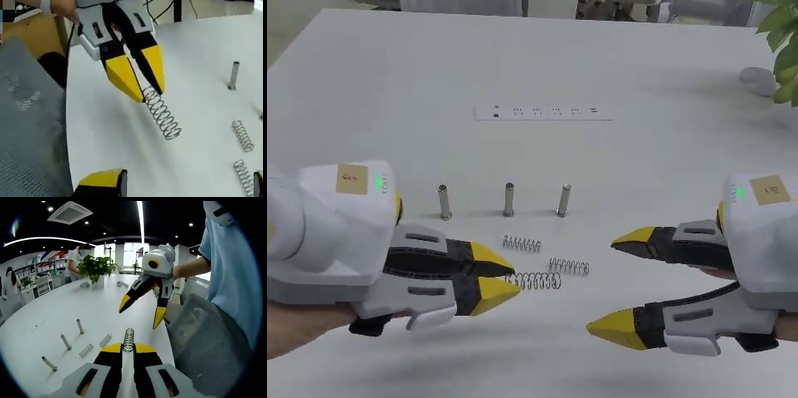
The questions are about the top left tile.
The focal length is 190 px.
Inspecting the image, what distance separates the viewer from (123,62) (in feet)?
0.560

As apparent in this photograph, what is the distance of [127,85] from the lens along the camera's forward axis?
0.165 meters

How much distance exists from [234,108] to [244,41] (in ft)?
1.019

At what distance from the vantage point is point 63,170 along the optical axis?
28.0 cm

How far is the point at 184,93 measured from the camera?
32.9 cm

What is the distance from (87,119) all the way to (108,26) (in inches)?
6.92

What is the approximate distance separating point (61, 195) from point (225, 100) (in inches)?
12.22

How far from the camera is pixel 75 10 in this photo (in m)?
0.194

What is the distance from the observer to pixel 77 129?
307mm

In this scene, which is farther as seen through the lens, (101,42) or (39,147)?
(39,147)

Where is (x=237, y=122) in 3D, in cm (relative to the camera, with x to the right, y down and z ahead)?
(15.4, 3.8, 24.4)

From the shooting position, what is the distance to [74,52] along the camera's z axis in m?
0.544

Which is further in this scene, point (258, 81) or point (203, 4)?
point (203, 4)

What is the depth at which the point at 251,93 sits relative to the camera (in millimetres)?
297

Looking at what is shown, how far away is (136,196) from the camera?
0.677ft

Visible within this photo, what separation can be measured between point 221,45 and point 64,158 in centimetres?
46.2

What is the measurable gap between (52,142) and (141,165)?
0.161 metres

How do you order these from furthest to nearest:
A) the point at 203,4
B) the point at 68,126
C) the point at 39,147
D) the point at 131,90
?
the point at 203,4
the point at 68,126
the point at 39,147
the point at 131,90

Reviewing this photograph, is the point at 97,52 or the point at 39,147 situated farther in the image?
the point at 39,147

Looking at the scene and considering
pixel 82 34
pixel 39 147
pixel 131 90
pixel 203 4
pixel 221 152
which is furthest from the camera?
pixel 203 4

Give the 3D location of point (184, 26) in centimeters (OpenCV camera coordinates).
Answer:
(17.1, -24.9, 59.2)

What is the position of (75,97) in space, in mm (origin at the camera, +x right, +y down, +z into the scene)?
(-115, -2, 375)

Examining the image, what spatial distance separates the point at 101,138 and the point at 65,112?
130mm
